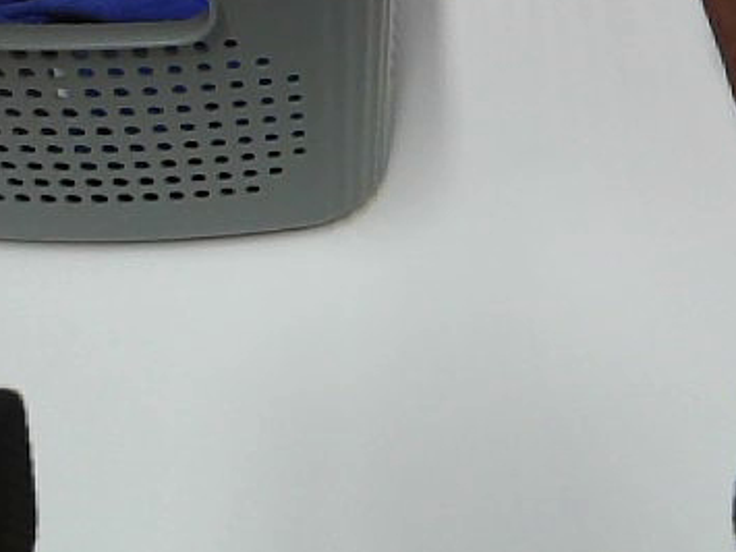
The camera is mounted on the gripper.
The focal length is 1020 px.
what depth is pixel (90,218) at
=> 42.7 cm.
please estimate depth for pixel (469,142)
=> 48.4 cm.
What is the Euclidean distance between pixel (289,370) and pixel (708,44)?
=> 28.3 cm.
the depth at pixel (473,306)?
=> 42.8 cm.
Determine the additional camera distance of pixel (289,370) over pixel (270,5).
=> 7.6 cm.
